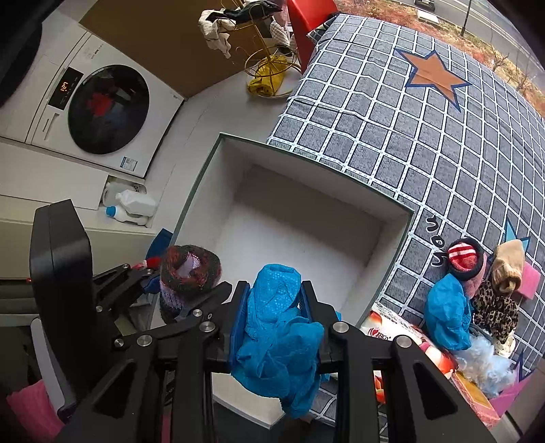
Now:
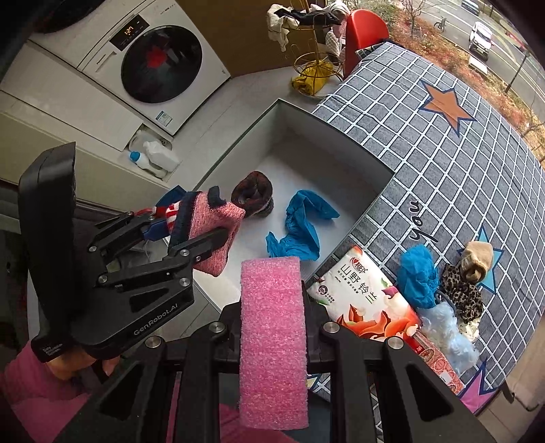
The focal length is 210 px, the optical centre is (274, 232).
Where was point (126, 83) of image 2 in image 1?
[79, 141]
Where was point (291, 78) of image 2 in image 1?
[246, 82]
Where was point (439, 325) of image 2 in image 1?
[476, 362]
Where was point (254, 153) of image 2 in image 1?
[215, 211]
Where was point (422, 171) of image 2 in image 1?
[433, 173]
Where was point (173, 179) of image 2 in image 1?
[156, 222]
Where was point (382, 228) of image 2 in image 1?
[399, 264]
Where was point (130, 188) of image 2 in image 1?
[115, 247]
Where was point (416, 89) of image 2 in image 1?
[394, 62]
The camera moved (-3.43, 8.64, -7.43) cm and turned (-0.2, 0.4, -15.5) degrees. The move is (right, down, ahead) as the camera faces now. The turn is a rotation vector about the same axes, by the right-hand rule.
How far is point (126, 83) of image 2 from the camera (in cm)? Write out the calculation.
Same point in image 1: (79, 141)
Lens distortion: too large to triangulate
Depth by eye ≈ 68.0 cm
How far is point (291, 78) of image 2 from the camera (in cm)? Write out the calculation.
Same point in image 1: (246, 82)
Lens distortion: too large to triangulate
Depth by eye ≈ 104.0 cm
